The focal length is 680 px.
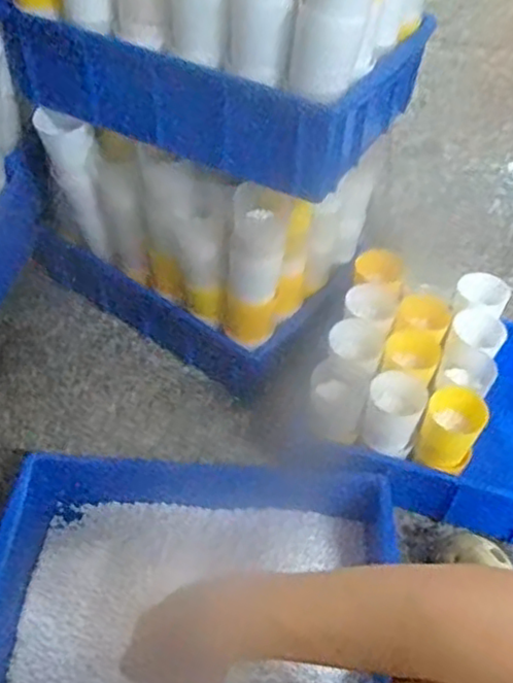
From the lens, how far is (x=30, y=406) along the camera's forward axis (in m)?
0.91

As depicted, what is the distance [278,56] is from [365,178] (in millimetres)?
245

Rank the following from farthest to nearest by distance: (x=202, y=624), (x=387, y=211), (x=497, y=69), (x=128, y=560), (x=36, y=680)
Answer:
(x=497, y=69) → (x=387, y=211) → (x=128, y=560) → (x=36, y=680) → (x=202, y=624)

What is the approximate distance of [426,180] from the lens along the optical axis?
1.26 metres

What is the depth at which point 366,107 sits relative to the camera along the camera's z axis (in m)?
0.71

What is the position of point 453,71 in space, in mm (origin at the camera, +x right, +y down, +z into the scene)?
(434, -584, 1567)

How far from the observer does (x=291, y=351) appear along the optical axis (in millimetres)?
923

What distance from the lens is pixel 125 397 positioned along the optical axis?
35.80 inches

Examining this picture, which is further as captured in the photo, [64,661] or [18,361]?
[18,361]

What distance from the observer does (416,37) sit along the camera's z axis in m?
0.79

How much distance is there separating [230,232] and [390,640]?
561 millimetres

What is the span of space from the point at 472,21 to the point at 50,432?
144.2 centimetres

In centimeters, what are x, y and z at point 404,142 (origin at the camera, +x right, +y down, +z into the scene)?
(28.4, -37.5, 135.7)

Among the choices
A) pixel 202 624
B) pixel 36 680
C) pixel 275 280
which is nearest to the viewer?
pixel 202 624

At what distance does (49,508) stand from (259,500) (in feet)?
0.77

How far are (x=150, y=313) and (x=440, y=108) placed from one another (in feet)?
2.75

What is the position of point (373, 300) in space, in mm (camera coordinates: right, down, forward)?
(145, -48, 857)

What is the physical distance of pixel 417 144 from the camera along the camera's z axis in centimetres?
135.5

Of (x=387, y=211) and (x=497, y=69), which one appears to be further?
(x=497, y=69)

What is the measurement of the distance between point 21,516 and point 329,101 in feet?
1.67

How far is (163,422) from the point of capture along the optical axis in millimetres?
887

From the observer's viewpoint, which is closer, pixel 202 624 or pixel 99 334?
pixel 202 624

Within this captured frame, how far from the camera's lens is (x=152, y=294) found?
3.063 ft
